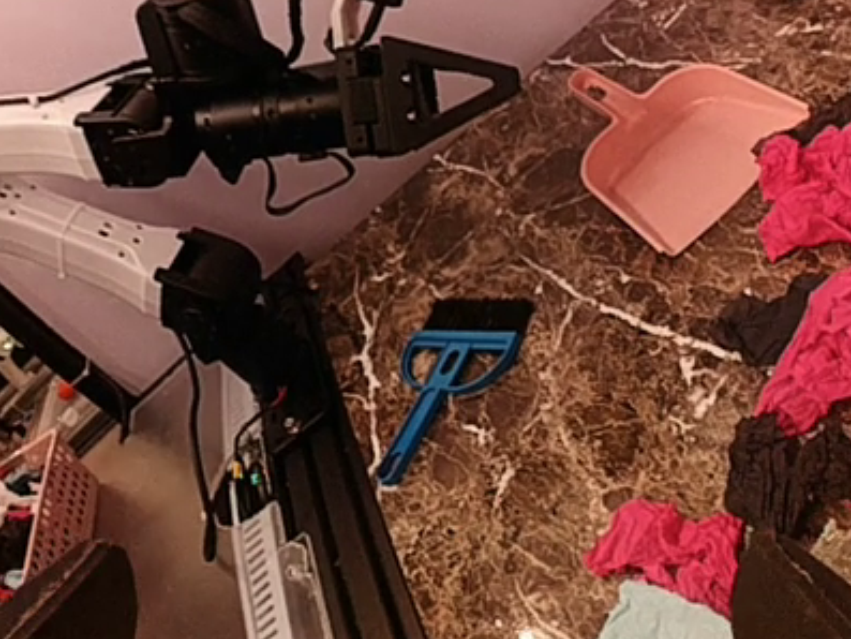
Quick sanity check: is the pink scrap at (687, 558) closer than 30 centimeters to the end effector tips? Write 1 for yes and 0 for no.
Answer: 1
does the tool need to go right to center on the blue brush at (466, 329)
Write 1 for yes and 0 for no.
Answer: 1
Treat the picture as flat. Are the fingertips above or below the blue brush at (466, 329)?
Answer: below
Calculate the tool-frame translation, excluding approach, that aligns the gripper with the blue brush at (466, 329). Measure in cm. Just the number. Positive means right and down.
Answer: [2.4, 21.2]
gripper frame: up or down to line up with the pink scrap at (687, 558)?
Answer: down
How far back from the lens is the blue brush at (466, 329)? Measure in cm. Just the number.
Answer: 52.8
